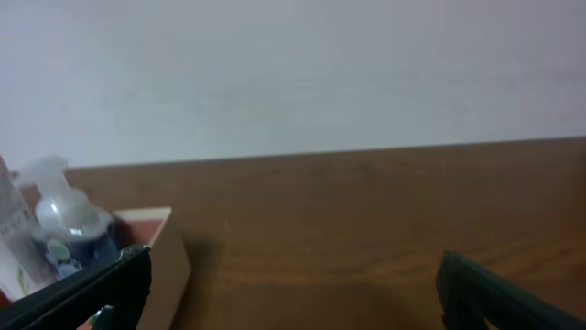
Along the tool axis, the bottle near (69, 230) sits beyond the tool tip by 14.7 cm.
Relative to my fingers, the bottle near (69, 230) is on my left.
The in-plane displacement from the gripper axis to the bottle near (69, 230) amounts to 20.4 cm left and 9.7 cm down.
